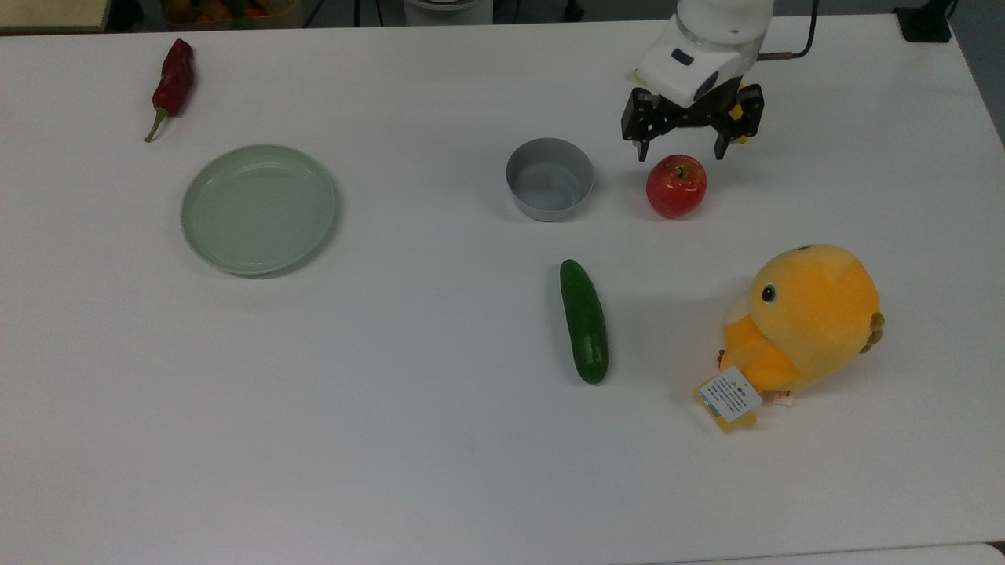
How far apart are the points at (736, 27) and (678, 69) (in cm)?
6.1
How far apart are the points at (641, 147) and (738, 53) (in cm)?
19.8
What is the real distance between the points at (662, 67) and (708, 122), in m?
0.143
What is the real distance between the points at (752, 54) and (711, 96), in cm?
5.9
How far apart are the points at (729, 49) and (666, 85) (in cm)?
6.5
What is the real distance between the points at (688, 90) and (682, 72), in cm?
1.9
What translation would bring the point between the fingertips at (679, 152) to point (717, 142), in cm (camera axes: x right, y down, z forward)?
4.3, -1.0, -1.1
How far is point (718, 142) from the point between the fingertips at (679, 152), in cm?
4.7
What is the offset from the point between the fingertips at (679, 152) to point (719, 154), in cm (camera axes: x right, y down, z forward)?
4.5, 0.5, -1.3
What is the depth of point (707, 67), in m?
0.651
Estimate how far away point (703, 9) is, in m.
0.629
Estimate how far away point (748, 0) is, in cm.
60.0
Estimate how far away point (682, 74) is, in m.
0.654
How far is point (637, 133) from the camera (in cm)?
81.2
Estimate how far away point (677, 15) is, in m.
0.666
